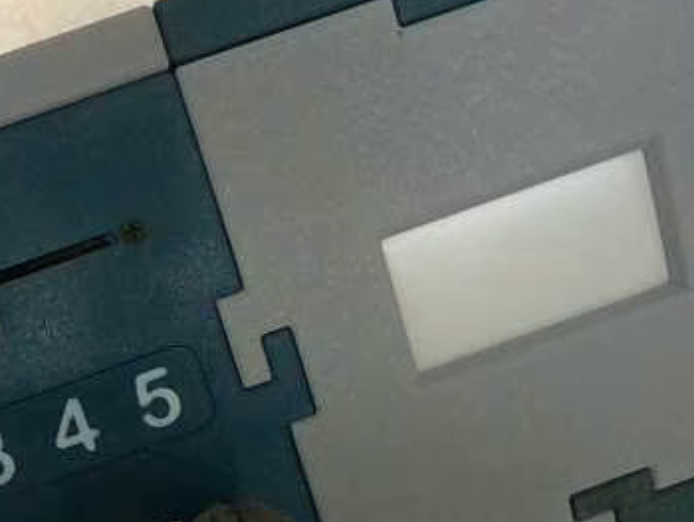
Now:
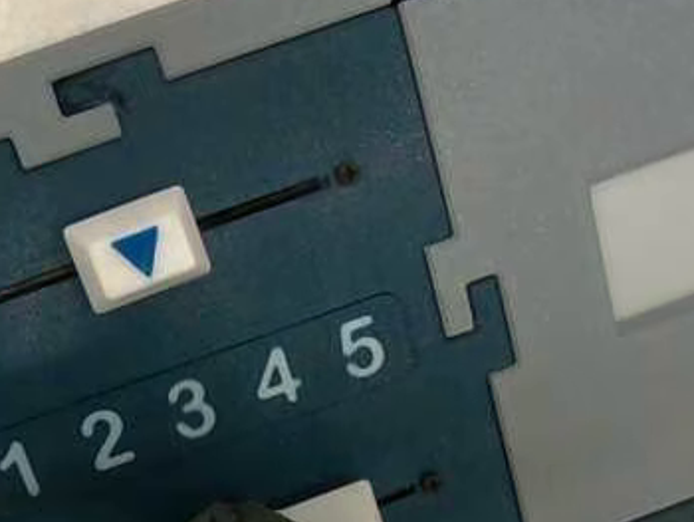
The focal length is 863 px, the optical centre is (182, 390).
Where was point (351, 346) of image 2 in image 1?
[147, 397]
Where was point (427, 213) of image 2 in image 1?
[216, 268]
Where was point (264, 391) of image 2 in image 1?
[63, 441]
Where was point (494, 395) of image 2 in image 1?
[297, 444]
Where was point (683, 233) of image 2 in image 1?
[478, 285]
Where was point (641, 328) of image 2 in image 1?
[444, 377]
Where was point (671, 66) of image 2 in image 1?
[452, 125]
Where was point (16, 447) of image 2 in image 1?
out of view
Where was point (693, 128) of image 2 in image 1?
[479, 184]
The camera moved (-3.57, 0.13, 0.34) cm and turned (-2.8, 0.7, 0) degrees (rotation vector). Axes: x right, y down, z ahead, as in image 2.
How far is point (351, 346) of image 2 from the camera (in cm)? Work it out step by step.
Same point in image 1: (147, 397)
Lens distortion: small
With the camera's turn undone = (147, 397) rotated by (2.8, -0.7, 0) degrees = (136, 355)
Parallax in x = 136 - 351 = -215 px
Pixels from centre = 136 - 182 = -46 px
Depth = (focal length · move right - pixels from centre · move ahead) / parallax = (863 · (-3.57) - (-46) · 0.34) / (-215) = (-3080.91 - (-15.64)) / (-215) = -3065.27 / (-215) = 14.3 cm
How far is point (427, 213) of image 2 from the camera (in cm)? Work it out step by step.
Same point in image 1: (216, 268)
Lens distortion: small
With the camera's turn undone = (216, 268) rotated by (2.8, -0.7, 0) degrees = (206, 225)
Parallax in x = 206 - 427 = -221 px
Pixels from centre = 206 - 182 = 24 px
Depth = (focal length · move right - pixels from centre · move ahead) / parallax = (863 · (-3.57) - 24 · 0.34) / (-221) = (-3080.91 - 8.16) / (-221) = -3089.07 / (-221) = 14.0 cm
